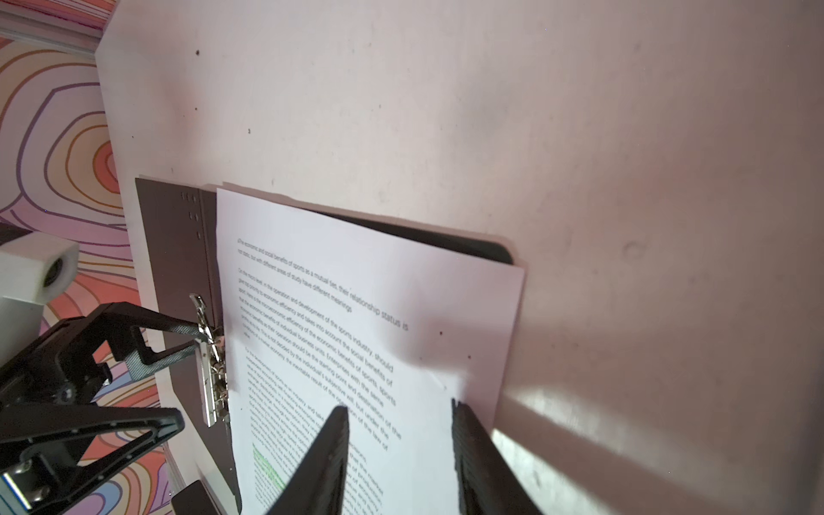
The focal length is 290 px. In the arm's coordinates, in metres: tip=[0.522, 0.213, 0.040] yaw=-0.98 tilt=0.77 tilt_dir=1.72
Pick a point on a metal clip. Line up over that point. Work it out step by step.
Metal clip: pixel (213, 352)
Spot straight below the gripper: (427, 392)
Gap right in the picture ≈ -0.197 m
Gap up in the picture ≈ -0.044 m (as if seen from straight overhead; perspective puts the point's pixel above the landing spot)
Picture right, in the arm's axes = (cos(yaw), sin(yaw)) = (cos(-0.98), sin(-0.98)) = (0.557, -0.830)
Picture up, in the arm's axes = (-sin(yaw), cos(yaw)) = (0.830, 0.557)
Move = gap right * picture right + gap up * picture up = -0.197 * (0.557, -0.830) + (-0.044) * (0.830, 0.557) = (-0.146, 0.139) m
New position = tip + move = (0.522, 0.213) + (-0.146, 0.139) = (0.376, 0.352) m
Distance to move = sqrt((-0.146)^2 + 0.139^2) = 0.202 m
Already lined up (within 0.02 m)? 0.202 >= 0.02, so no
